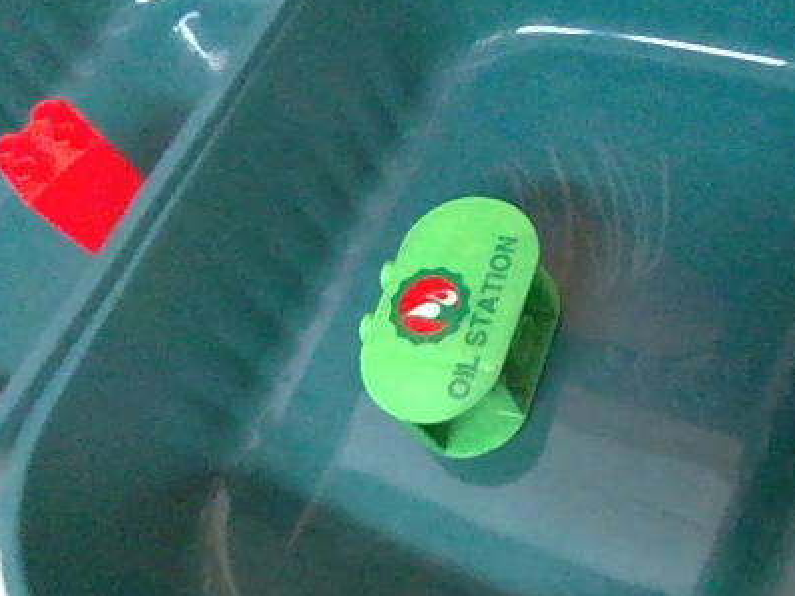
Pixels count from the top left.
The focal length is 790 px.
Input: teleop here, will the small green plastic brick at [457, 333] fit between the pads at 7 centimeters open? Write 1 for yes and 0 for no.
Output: 1
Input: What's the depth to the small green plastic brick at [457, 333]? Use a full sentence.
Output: The distance from the camera to the small green plastic brick at [457, 333] is 19.4 centimeters.
